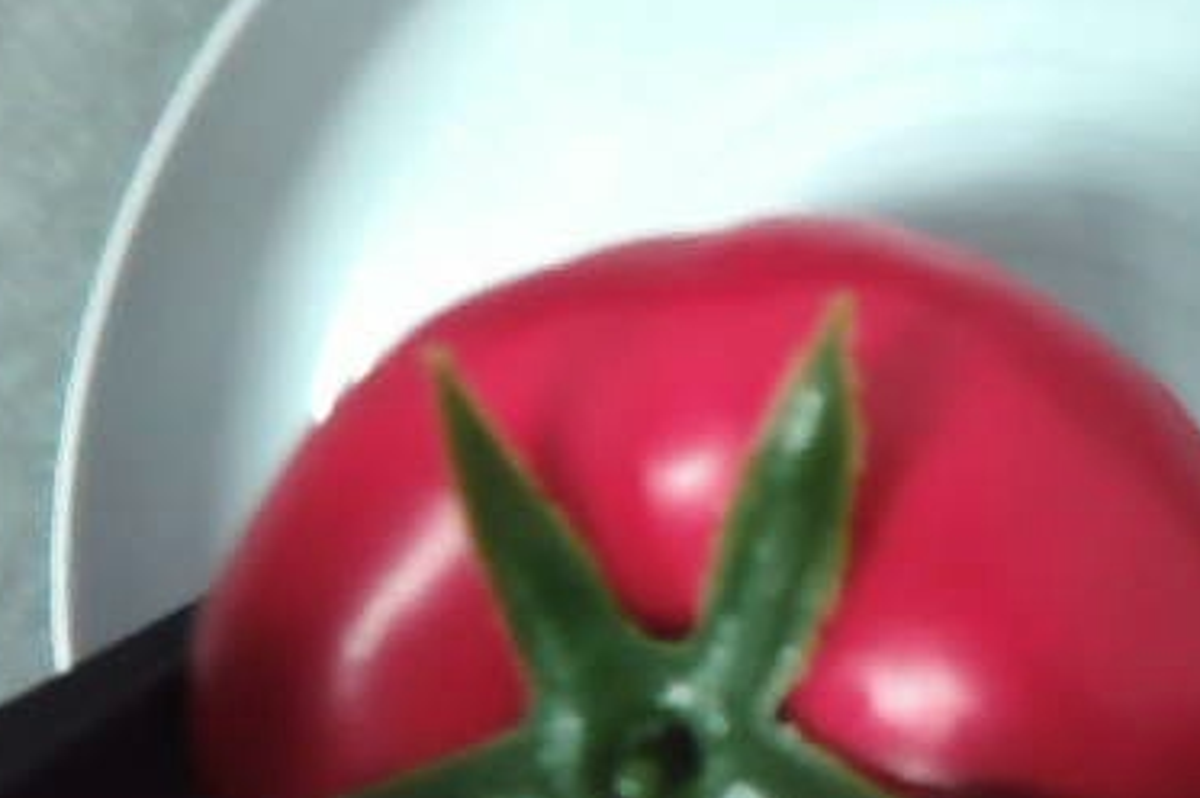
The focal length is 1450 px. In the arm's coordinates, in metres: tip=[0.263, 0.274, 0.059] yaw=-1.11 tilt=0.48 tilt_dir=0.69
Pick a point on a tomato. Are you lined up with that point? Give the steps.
Tomato: pixel (1050, 651)
Going straight down, the gripper lands at: (812, 624)
Offset right in the image ≈ 0.017 m
Offset up in the image ≈ 0.005 m
Image right, in the arm's axes = (cos(yaw), sin(yaw)) = (cos(-1.11), sin(-1.11)) = (0.445, -0.896)
Image up, in the arm's axes = (-sin(yaw), cos(yaw)) = (0.896, 0.445)
Move = offset right × image right + offset up × image up = 0.017 × (0.445, -0.896) + 0.005 × (0.896, 0.445) = (0.012, -0.013) m
Target = tip + move = (0.263, 0.274) + (0.012, -0.013) = (0.275, 0.261) m
Distance to move = √(0.012² + (-0.013)²) = 0.018 m
Lined up (within 0.02 m)? 0.018 < 0.02, so yes
